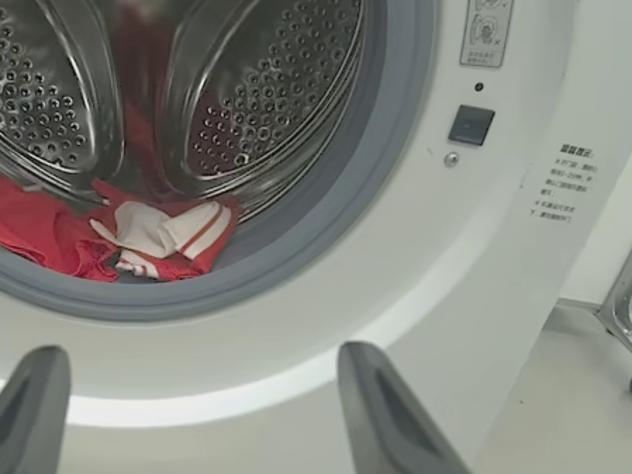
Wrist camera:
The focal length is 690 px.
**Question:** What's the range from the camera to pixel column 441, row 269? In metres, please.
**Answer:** 0.441 metres

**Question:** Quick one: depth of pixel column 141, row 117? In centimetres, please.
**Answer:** 68.4 centimetres

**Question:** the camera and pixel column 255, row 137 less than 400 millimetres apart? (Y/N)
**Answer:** N

